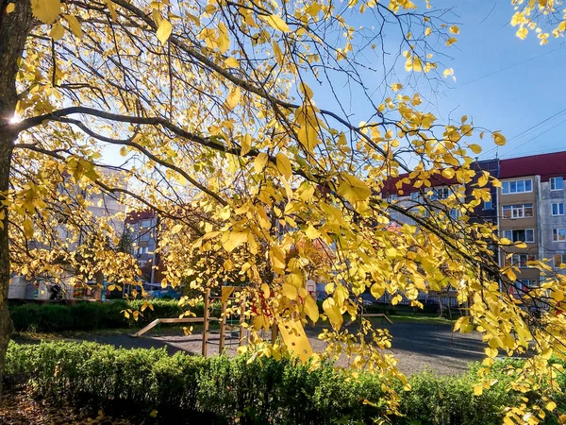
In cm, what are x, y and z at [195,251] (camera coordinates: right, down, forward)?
(-118, 53, 533)

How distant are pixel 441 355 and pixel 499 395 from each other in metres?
10.0

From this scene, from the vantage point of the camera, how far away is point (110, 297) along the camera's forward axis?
3192 cm

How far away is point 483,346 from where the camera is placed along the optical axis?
52.2 feet

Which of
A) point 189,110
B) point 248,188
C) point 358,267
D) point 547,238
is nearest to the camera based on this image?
point 358,267

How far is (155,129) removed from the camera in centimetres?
451

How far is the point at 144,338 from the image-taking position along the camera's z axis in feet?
48.3

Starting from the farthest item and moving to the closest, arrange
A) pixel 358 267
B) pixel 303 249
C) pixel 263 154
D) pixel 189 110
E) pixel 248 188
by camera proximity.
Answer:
pixel 189 110, pixel 248 188, pixel 358 267, pixel 303 249, pixel 263 154

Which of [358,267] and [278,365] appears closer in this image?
[358,267]

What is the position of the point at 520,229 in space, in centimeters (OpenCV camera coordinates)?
(2036, 150, 3397)

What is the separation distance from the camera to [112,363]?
6.15 meters

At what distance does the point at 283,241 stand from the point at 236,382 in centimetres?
450

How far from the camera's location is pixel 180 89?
5.10m

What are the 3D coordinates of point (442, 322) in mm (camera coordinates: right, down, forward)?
(10123, 6958, 25062)

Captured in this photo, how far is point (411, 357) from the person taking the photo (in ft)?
42.1

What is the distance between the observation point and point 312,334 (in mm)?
17062

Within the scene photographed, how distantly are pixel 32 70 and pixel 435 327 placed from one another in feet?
77.9

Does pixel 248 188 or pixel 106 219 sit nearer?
pixel 248 188

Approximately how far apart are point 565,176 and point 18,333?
125 feet

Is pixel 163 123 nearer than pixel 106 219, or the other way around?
pixel 163 123

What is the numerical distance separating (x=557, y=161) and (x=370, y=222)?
37730 mm

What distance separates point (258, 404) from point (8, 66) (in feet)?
15.0

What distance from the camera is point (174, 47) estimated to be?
137 inches
